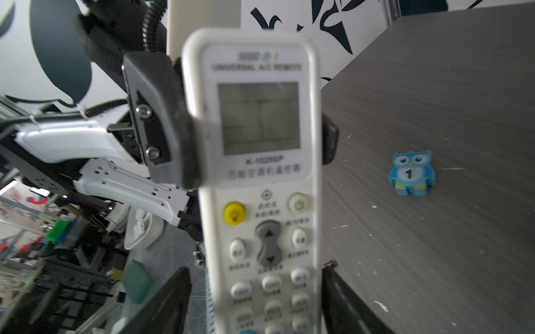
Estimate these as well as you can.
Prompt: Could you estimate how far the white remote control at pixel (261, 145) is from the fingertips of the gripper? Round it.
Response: 6 centimetres.

